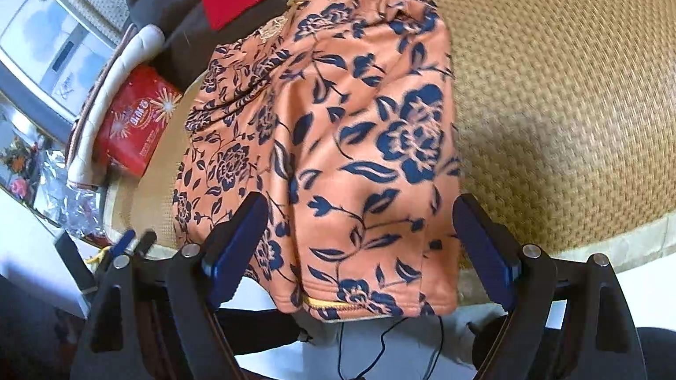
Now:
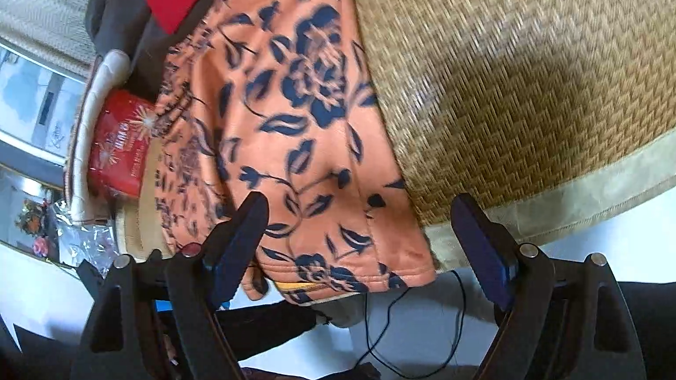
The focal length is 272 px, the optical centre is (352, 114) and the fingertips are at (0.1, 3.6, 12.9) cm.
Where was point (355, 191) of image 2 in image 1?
[423, 235]
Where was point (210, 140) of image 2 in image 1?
[287, 165]
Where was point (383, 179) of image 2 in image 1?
[446, 229]
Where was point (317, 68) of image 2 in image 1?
[417, 135]
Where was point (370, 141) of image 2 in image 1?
[447, 201]
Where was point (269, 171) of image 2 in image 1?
[344, 205]
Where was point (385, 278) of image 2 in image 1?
[420, 306]
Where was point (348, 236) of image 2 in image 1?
[402, 269]
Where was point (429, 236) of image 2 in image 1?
[460, 277]
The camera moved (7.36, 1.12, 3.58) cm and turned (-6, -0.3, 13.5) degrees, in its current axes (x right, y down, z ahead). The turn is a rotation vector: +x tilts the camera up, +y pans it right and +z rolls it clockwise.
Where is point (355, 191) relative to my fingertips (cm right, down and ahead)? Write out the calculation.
Match in image 1: (423, 235)
Lens distortion: too large to triangulate
Depth ≈ 16.9 cm
Right of the camera = (x - centre x) * depth / focal length = (355 - 352) * 16.9 / 272 = 0.2 cm
Down from the camera = (y - centre y) * depth / focal length = (191 - 114) * 16.9 / 272 = 4.8 cm
From the fingertips = (right, down, depth) - fingertips = (0.2, 4.8, 16.9) - (0.1, 3.6, 12.9) = (0.1, 1.2, 4.0) cm
Is that point where the fingertips would close? no
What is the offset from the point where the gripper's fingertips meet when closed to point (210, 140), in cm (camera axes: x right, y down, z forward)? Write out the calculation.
Match in image 1: (287, 165)
Lens distortion: too large to triangulate
Depth ≈ 21.6 cm
Right of the camera ≈ -12.5 cm
Down from the camera ≈ 2.3 cm
From the fingertips = (right, down, depth) - fingertips = (-12.5, 2.3, 21.6) - (0.1, 3.6, 12.9) = (-12.6, -1.3, 8.7) cm
Is that point where the fingertips would close? no
